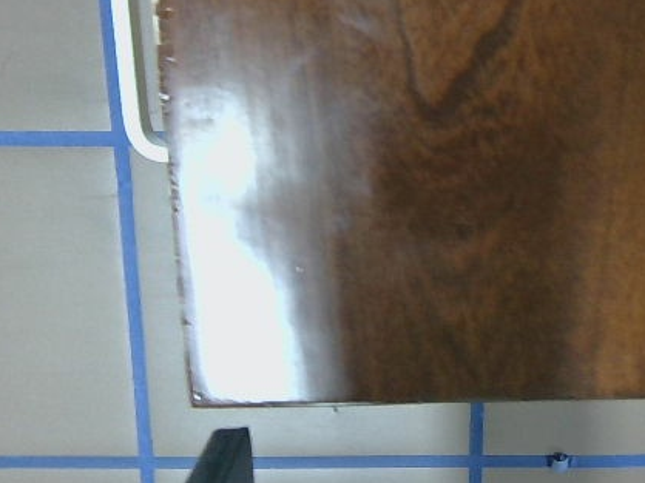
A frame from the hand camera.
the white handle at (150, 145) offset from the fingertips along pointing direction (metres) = 0.17
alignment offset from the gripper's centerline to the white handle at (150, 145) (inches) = left 5, then up 2
